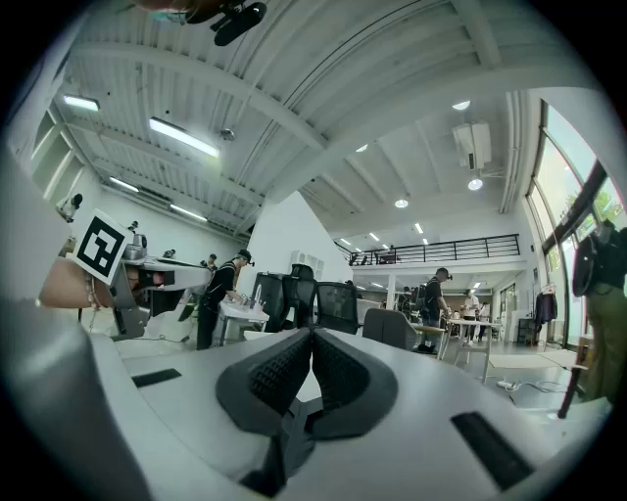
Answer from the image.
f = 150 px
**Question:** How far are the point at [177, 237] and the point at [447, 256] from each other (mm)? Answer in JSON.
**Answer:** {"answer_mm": 9349}

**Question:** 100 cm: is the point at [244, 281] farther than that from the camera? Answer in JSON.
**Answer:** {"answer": true}

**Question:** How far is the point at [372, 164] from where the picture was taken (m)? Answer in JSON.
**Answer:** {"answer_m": 4.917}

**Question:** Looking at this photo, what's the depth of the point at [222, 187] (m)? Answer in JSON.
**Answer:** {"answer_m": 2.472}

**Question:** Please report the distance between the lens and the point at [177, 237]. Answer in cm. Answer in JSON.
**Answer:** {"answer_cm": 352.6}

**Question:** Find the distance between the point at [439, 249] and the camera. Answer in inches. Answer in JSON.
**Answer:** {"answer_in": 191.9}

